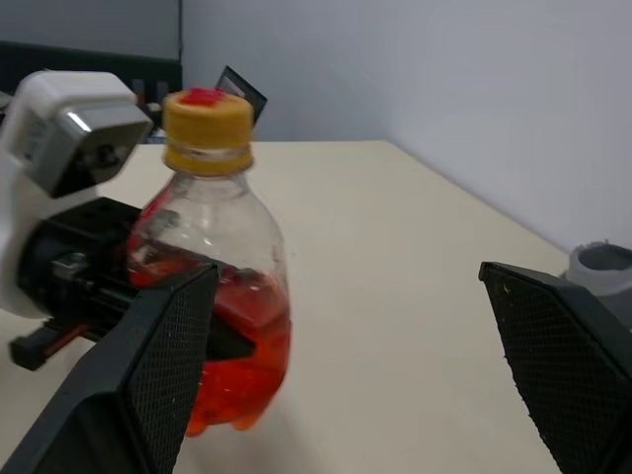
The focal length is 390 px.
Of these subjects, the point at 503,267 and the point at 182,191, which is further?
the point at 182,191

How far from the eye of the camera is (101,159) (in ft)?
0.490

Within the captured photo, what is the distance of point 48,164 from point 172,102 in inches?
2.15

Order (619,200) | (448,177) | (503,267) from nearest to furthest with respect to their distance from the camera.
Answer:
(503,267) → (619,200) → (448,177)

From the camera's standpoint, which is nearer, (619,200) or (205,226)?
(205,226)

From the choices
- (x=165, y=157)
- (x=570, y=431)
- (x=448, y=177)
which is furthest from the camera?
(x=448, y=177)

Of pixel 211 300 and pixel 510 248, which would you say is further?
pixel 510 248

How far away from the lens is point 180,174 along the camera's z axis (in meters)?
0.129

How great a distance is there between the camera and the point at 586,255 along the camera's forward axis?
1.496ft

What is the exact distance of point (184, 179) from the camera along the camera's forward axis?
129mm

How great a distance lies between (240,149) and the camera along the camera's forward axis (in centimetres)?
12.5

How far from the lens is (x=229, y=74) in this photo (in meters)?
0.931

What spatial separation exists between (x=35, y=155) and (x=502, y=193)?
2.257 ft

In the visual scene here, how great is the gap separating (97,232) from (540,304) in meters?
0.158

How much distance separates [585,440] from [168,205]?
0.130m

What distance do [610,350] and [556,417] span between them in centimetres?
1.9

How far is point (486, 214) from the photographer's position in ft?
2.157

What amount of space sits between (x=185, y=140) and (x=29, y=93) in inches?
2.21

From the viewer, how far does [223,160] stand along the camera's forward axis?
0.124m

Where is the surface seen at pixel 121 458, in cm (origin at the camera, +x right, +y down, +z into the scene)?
(-2.9, 3.5, 6.0)

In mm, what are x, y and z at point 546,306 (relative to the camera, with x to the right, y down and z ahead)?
(47, 14, 75)

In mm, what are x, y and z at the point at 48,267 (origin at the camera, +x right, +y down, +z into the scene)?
(-102, 11, 150)

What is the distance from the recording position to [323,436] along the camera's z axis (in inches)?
10.92
